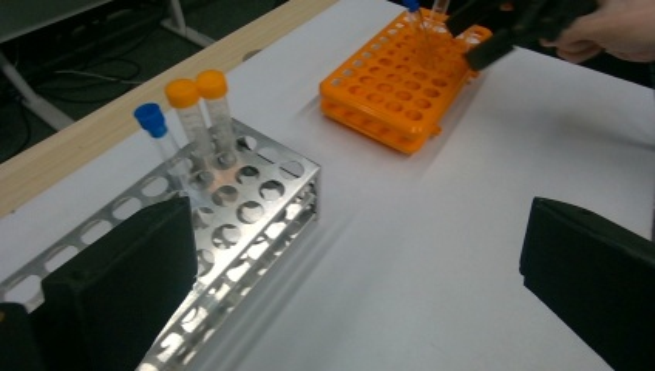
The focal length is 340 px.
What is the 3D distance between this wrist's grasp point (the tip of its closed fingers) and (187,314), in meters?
0.151

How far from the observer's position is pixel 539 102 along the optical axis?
432 mm

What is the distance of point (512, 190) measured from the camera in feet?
1.127

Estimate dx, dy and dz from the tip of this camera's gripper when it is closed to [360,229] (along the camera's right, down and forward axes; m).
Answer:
(0.021, 0.035, 0.198)

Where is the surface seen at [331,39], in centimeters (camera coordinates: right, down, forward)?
(0.8, -22.0, 50.5)

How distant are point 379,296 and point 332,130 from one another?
0.637 feet

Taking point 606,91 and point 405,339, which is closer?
point 405,339

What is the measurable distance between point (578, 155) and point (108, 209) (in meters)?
0.464

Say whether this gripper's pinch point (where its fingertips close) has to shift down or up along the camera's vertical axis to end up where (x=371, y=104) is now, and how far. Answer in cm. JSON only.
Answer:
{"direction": "up", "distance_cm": 8.9}

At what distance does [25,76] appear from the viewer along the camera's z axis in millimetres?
1474

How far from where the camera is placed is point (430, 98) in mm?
353

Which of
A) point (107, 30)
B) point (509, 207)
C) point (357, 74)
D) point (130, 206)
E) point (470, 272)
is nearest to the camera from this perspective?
point (130, 206)

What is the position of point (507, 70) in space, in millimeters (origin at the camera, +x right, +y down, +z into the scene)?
(257, -163, 472)

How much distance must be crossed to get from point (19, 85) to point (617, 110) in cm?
180.8

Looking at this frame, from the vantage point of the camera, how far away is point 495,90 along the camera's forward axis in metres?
0.443

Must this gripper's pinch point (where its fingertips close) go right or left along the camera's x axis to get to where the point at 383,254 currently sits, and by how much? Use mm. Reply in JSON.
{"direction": "right", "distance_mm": 40}

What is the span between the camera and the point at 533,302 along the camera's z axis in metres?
0.275

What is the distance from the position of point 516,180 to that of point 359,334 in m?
0.235

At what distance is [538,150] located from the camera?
38.0 centimetres

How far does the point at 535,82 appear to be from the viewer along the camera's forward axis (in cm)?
45.7

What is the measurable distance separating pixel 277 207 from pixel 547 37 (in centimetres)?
26.7

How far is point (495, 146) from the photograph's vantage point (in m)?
0.382

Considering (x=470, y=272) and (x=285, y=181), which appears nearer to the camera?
(x=285, y=181)

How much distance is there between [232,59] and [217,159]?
30.3cm

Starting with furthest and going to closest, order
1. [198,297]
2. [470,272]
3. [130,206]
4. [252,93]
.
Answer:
[252,93]
[470,272]
[130,206]
[198,297]

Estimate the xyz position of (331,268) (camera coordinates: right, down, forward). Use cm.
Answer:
(0.5, 7.1, 28.7)

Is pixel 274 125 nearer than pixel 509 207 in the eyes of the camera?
No
